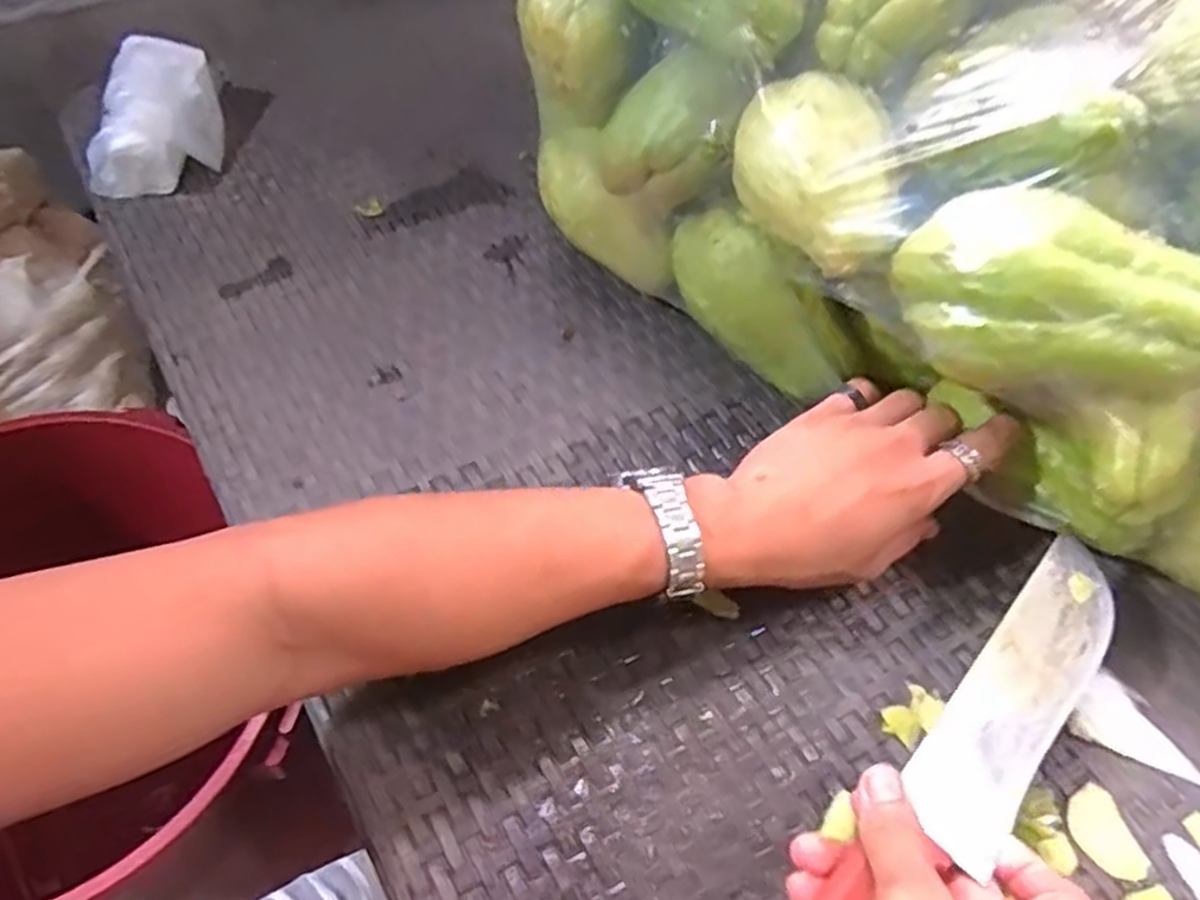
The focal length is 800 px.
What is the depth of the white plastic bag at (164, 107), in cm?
64.8
